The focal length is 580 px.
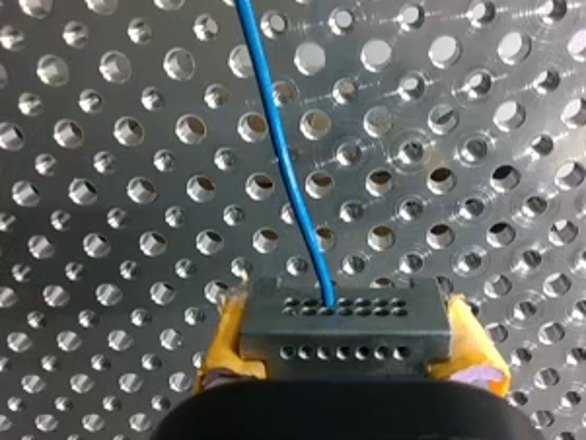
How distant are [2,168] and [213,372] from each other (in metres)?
0.13

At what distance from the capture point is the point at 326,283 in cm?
12.3

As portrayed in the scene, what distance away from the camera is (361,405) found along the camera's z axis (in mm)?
79

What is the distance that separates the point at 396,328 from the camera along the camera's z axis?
0.369ft

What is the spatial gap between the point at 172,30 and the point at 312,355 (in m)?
0.11

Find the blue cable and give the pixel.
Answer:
[281, 154]

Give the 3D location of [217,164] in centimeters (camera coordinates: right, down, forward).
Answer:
(-2.5, -1.8, 19.5)

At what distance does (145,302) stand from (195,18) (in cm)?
10.3

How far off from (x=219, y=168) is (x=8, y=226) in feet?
0.26

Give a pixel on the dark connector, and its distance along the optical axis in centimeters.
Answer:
(345, 318), 11.6 centimeters

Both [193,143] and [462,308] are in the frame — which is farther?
[193,143]

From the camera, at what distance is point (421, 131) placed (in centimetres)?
18.3

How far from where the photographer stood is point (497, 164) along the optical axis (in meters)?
0.18

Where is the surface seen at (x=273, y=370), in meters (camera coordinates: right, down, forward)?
(-0.004, 0.030, 0.117)

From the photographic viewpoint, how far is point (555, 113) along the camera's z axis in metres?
0.18

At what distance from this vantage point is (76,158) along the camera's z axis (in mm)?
200

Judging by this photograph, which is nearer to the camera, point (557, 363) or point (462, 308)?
point (462, 308)

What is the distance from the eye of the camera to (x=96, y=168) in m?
0.20

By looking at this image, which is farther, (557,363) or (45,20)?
(557,363)
